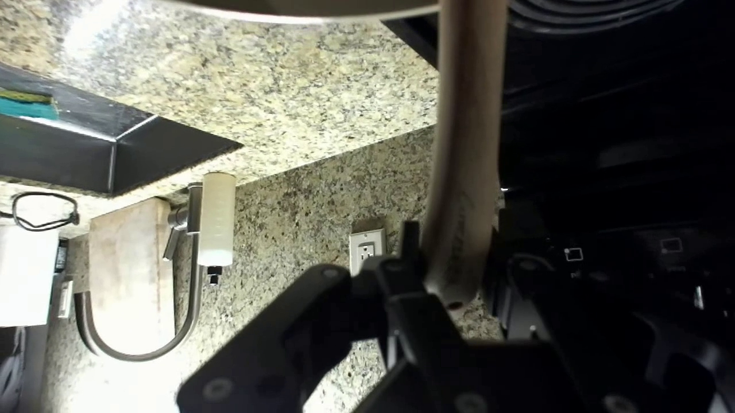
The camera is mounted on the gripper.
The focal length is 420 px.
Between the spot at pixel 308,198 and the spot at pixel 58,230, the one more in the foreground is the spot at pixel 308,198.
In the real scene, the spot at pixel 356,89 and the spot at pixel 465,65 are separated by 41.6 centimetres, point to point.
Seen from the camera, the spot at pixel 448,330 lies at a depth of 9.1 centimetres.
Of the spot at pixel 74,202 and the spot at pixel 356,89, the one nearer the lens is the spot at pixel 356,89.
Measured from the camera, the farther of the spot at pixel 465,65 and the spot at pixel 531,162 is the spot at pixel 531,162.
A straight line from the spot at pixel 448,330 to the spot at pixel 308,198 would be 69.9 centimetres long.
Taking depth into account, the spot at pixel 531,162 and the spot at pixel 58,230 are 142.4 centimetres apart.
